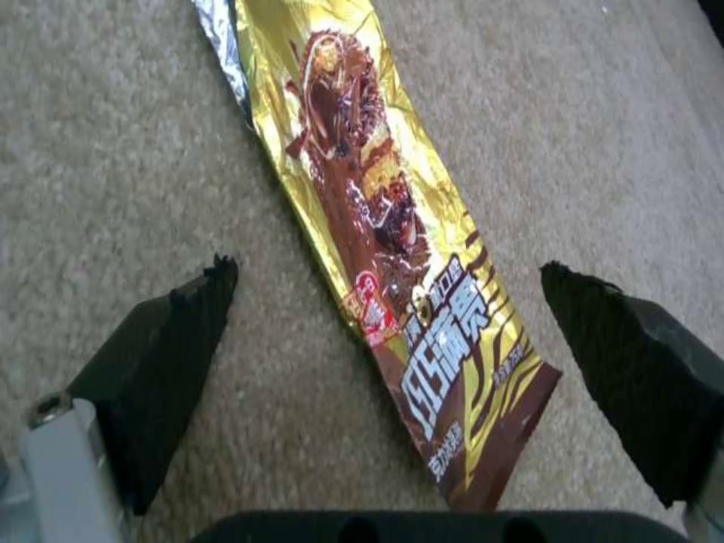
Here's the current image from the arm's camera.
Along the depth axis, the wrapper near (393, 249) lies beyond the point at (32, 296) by 5 cm.
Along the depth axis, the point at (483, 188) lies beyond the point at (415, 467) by 6 cm.
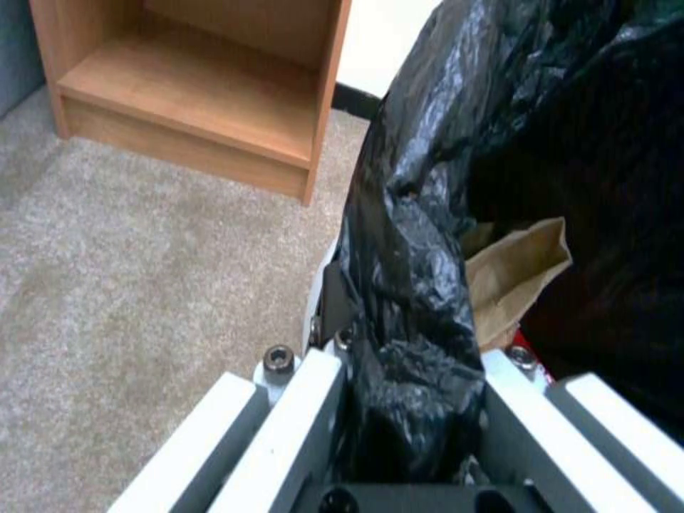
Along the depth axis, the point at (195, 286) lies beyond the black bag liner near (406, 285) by 36 cm.
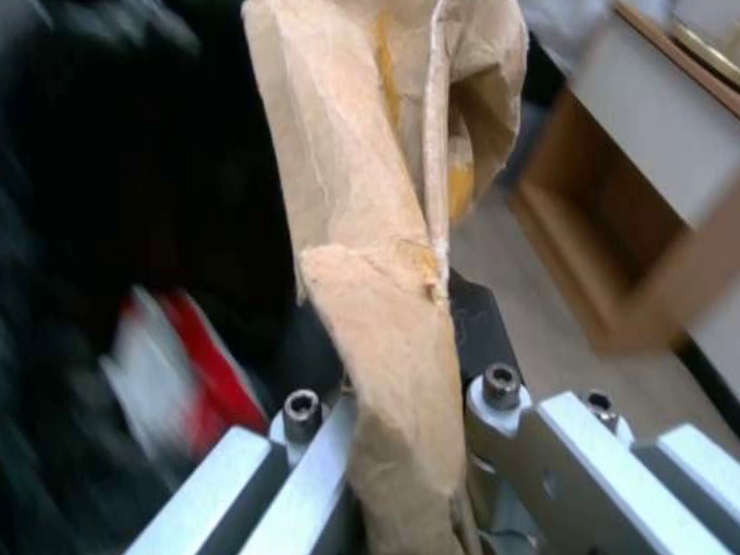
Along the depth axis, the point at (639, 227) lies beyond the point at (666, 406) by 23 cm.
